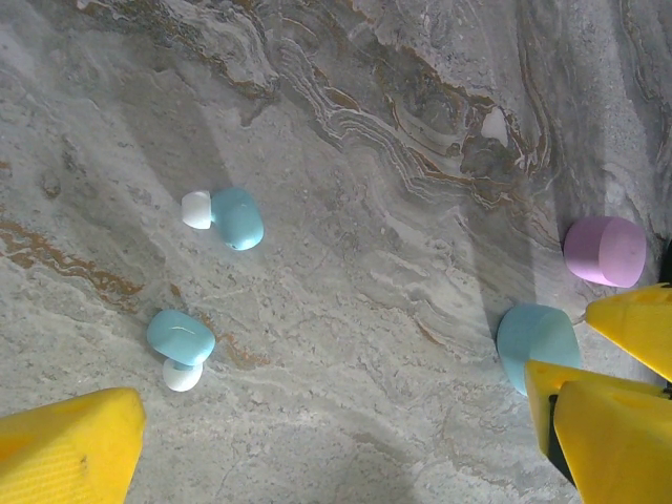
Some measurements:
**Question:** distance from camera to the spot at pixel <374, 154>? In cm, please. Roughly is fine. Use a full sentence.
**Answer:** In this image, the depth of the spot at pixel <374, 154> is roughly 18 centimeters.

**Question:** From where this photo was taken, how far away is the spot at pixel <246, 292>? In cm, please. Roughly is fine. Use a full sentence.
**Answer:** From the lens, the spot at pixel <246, 292> is about 15 centimeters away.

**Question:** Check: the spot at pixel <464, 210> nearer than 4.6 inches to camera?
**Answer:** no

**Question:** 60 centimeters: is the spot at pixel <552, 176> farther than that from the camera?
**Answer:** no

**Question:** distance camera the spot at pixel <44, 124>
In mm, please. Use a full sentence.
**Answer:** The estimated depth of the spot at pixel <44, 124> from the camera is 116 millimeters.

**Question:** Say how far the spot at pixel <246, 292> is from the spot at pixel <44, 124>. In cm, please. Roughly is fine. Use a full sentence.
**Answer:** The Euclidean distance from the spot at pixel <246, 292> to the spot at pixel <44, 124> measures 8 centimeters.

